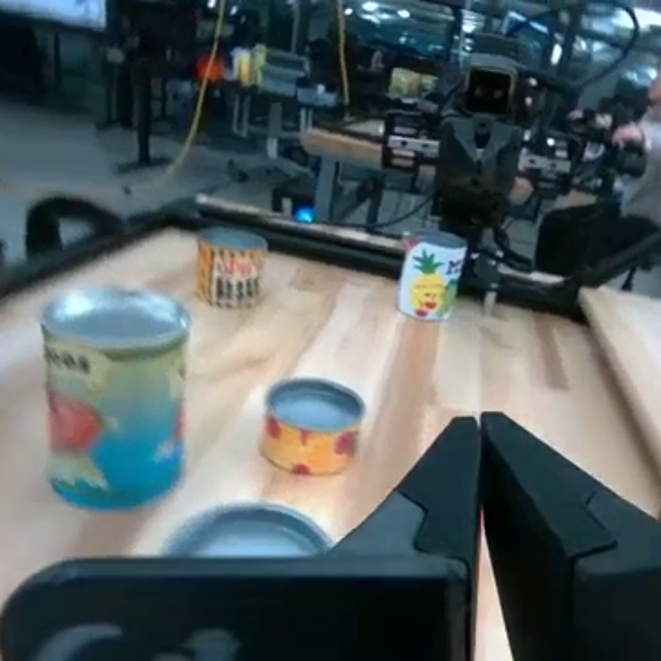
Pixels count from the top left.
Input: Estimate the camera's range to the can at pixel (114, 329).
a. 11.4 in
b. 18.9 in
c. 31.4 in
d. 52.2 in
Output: a
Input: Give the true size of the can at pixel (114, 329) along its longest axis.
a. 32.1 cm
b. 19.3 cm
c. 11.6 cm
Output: c
